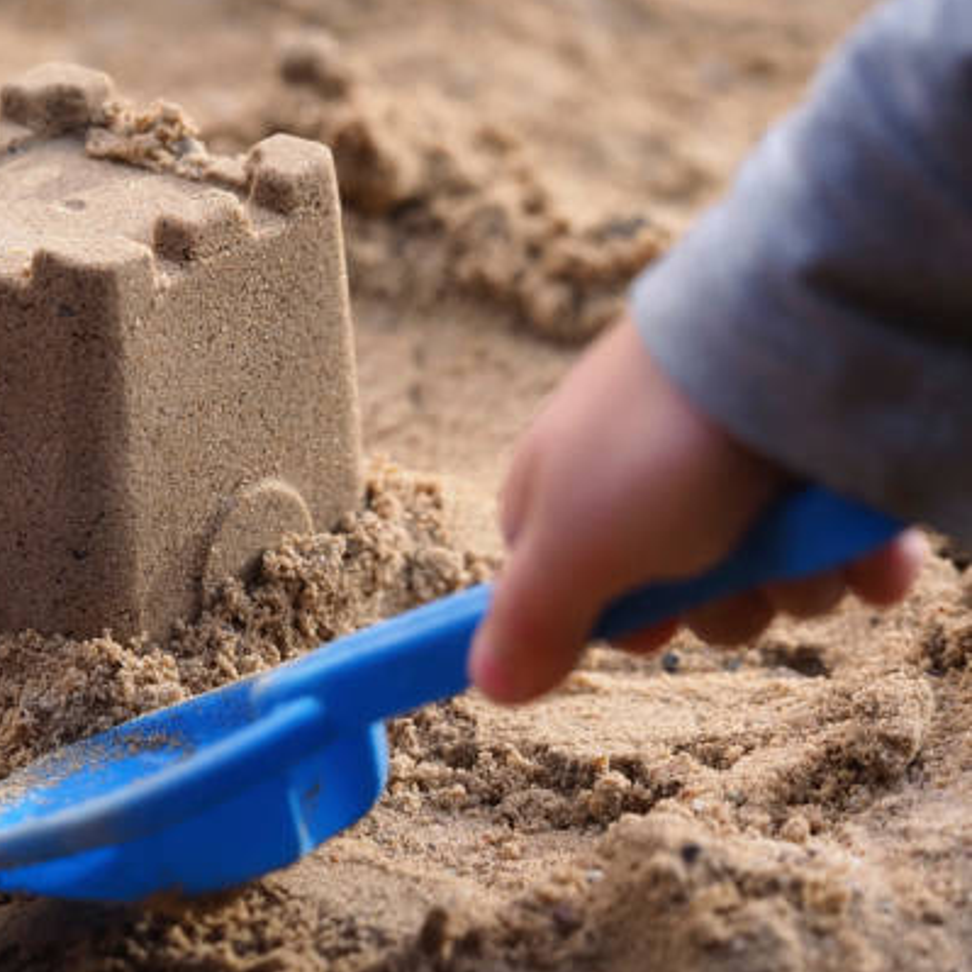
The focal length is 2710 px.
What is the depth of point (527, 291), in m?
0.71
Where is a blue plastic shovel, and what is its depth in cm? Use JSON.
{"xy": [288, 744], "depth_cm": 45.0}
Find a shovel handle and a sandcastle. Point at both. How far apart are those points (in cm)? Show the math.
Shovel handle: at (454, 619), depth ≈ 44.8 cm
Sandcastle: at (62, 371), depth ≈ 49.5 cm
Offset in the image plane ≈ 8.1 cm
Depth offset = 49.5 − 44.8 = 4.7 cm
Distance = √(offset in the image plane² + depth offset²) = √(8.1² + 4.7²) = 9.4 cm
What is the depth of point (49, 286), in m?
0.49
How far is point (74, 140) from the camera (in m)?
0.56
